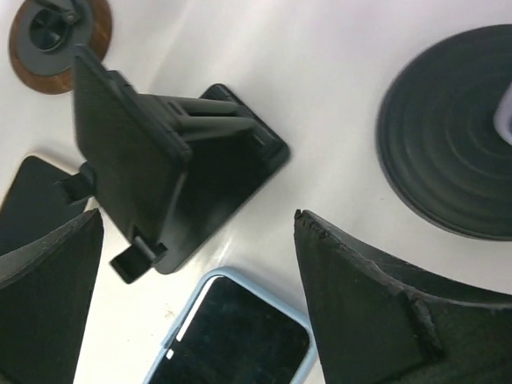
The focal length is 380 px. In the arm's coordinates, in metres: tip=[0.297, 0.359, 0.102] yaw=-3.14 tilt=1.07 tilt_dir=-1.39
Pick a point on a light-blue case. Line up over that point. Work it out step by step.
Light-blue case: pixel (227, 272)
Going straight down, the gripper lands at: (243, 223)
Error right in the image ~ -0.010 m
Error up in the image ~ -0.029 m
Image right, in the arm's axes = (cos(yaw), sin(yaw)) = (cos(-3.14), sin(-3.14)) = (-1.000, -0.002)
Image up, in the arm's axes = (-sin(yaw), cos(yaw)) = (0.002, -1.000)
Move = error right * image right + error up * image up = -0.010 * (-1.000, -0.002) + (-0.029) * (0.002, -1.000) = (0.010, 0.029) m
New position = tip + move = (0.297, 0.359) + (0.010, 0.029) = (0.307, 0.388) m
Length of the move = sqrt(0.010**2 + 0.029**2) = 0.031 m
Lined up before the move (within 0.02 m)? 0.031 >= 0.02, so no
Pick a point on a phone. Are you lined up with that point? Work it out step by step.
Phone: pixel (240, 337)
Going straight down, the gripper lands at: (243, 223)
Error right in the image ~ -0.002 m
Error up in the image ~ -0.067 m
Image right, in the arm's axes = (cos(yaw), sin(yaw)) = (cos(-3.14), sin(-3.14)) = (-1.000, -0.002)
Image up, in the arm's axes = (-sin(yaw), cos(yaw)) = (0.002, -1.000)
Move = error right * image right + error up * image up = -0.002 * (-1.000, -0.002) + (-0.067) * (0.002, -1.000) = (0.002, 0.067) m
New position = tip + move = (0.297, 0.359) + (0.002, 0.067) = (0.299, 0.426) m
Length of the move = sqrt(0.002**2 + 0.067**2) = 0.067 m
Lined up (within 0.02 m)? 0.067 >= 0.02, so no
